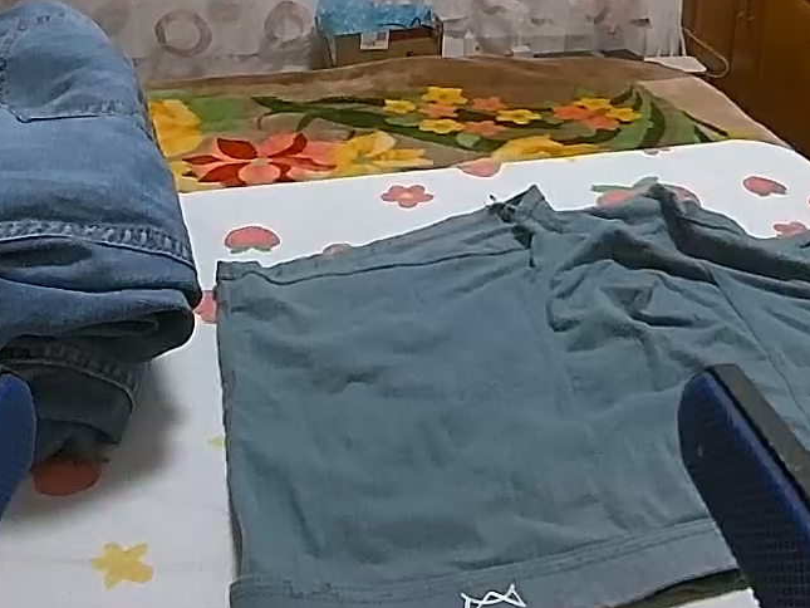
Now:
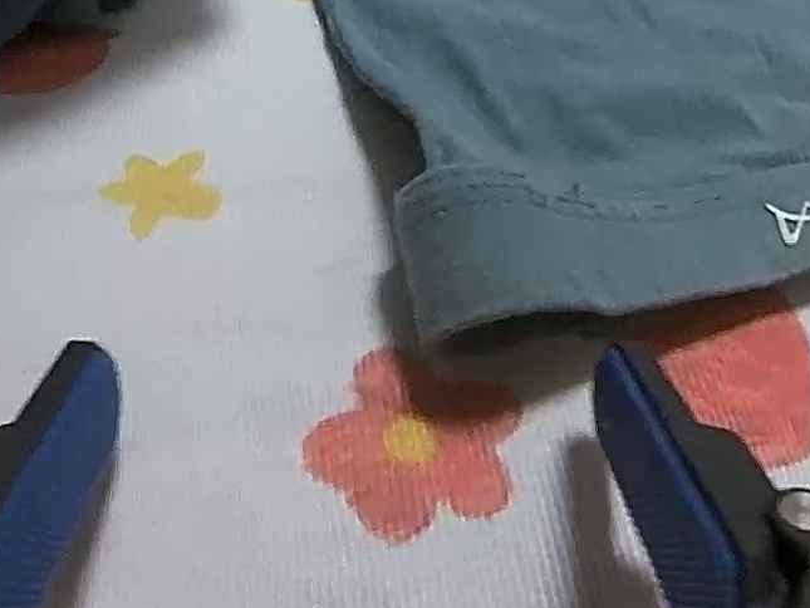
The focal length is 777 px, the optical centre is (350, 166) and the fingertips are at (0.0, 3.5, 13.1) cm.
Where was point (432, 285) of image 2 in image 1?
out of view
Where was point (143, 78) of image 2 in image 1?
[120, 493]
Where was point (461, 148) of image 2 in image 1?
[260, 565]
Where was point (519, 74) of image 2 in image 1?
[330, 509]
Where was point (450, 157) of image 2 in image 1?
[252, 570]
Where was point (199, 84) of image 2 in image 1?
[150, 500]
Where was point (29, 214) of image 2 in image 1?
[50, 568]
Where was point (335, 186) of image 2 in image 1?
[216, 568]
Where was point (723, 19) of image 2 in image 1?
[498, 455]
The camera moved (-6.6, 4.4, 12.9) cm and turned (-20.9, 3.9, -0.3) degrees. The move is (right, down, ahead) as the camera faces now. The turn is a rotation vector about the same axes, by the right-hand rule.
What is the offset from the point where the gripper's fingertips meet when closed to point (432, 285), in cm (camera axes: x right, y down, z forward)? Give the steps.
In image 1: out of view, so can't triangulate
Estimated depth ≈ 12.2 cm
Right of the camera = (x - centre x) · depth / focal length = (432 - 350) · 12.2 / 777 = 1.3 cm
Down from the camera = (y - centre y) · depth / focal length = (285 - 166) · 12.2 / 777 = 1.9 cm
From the fingertips = (right, down, depth) - fingertips = (1.3, 1.9, 12.2) - (0.0, 3.5, 13.1) = (1.3, -1.6, -0.9) cm
Would the fingertips close on that exact spot? maybe
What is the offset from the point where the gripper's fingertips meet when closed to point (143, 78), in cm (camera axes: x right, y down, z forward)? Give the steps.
In image 1: (120, 493)
Lens distortion: too large to triangulate
Estimated depth ≈ 17.8 cm
Right of the camera ≈ -4.9 cm
Down from the camera ≈ -2.1 cm
From the fingertips = (right, down, depth) - fingertips = (-4.9, -2.1, 17.8) - (0.0, 3.5, 13.1) = (-4.9, -5.6, 4.7) cm
Would the fingertips close on that exact spot? no
